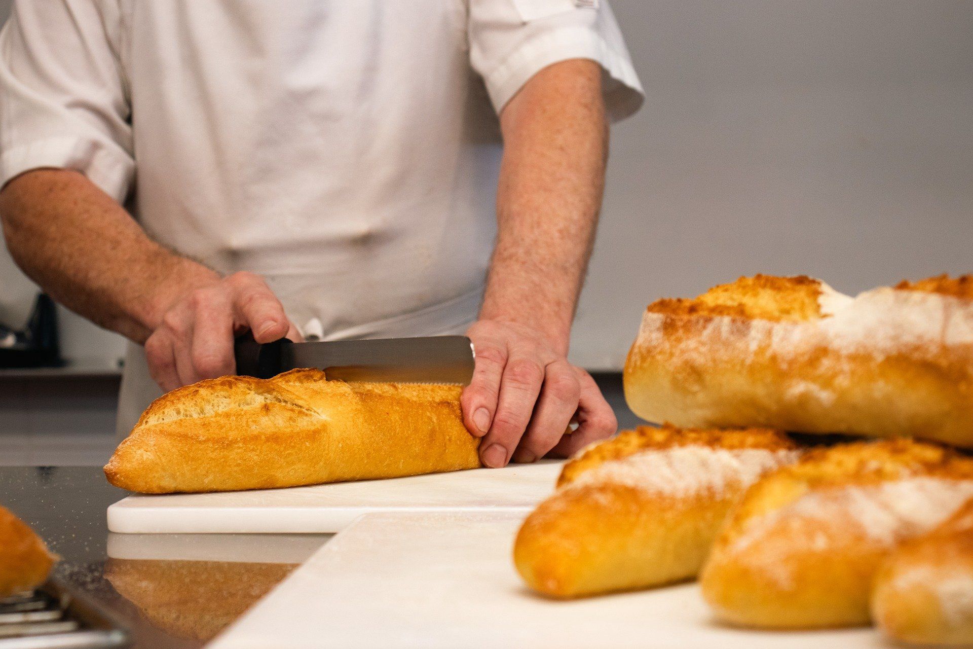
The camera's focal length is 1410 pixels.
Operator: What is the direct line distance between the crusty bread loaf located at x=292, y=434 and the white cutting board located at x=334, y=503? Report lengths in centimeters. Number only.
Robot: 10.0
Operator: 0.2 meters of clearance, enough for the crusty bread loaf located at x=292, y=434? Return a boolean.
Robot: True
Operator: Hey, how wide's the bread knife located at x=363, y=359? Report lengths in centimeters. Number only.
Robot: 3.3
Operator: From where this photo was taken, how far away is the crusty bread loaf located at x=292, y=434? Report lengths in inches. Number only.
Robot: 42.6
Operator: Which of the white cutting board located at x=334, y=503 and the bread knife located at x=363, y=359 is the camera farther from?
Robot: bread knife
